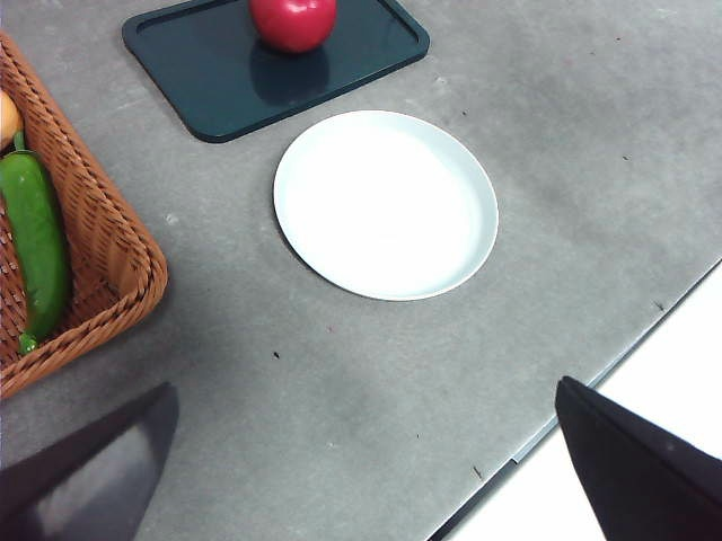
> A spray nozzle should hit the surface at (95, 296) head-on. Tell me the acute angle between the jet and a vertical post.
4°
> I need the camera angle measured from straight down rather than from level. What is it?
29°
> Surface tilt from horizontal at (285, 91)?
1°
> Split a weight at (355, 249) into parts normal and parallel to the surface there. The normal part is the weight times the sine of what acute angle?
89°
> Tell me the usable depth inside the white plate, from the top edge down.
1.4 cm
